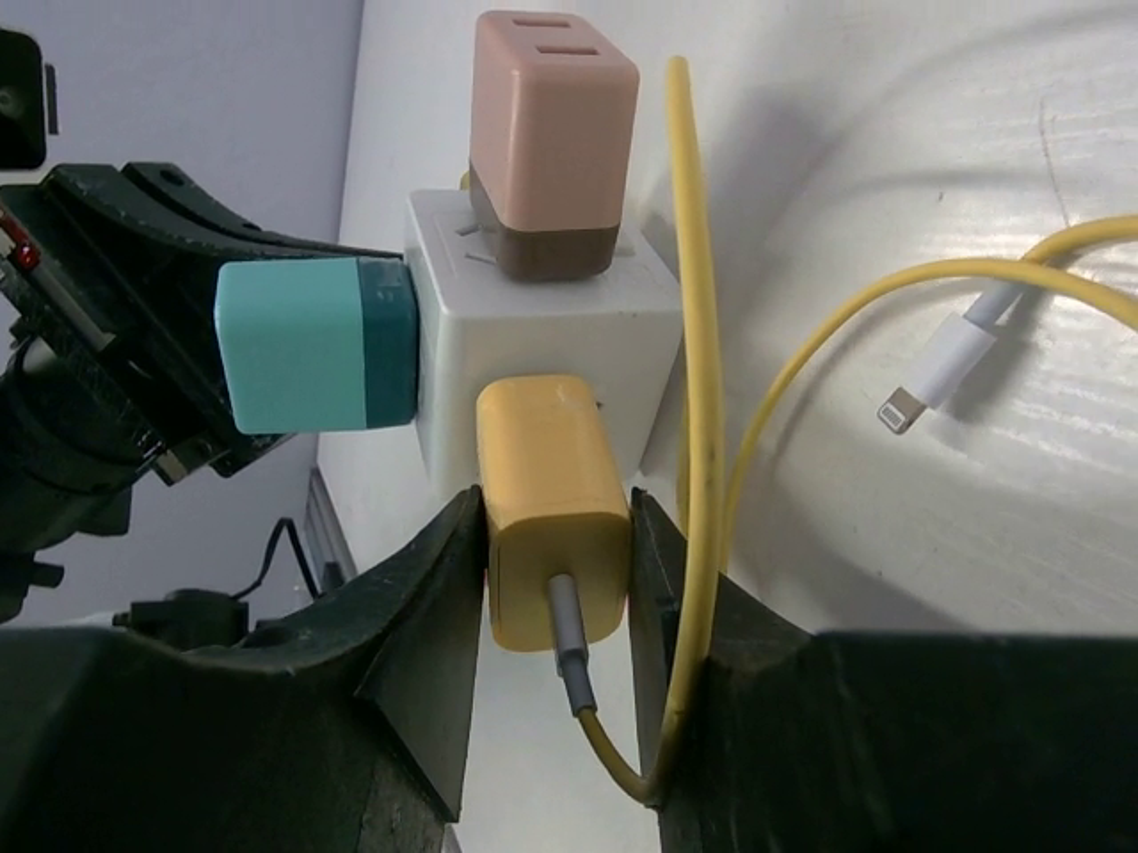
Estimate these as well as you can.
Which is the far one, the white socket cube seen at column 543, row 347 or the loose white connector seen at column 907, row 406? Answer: the white socket cube
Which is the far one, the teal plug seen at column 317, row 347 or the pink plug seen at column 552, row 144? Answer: the teal plug
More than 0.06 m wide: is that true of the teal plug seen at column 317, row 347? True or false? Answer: false
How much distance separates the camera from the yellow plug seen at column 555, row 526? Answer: 5 in
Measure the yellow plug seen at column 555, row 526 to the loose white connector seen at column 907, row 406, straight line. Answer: 3 in
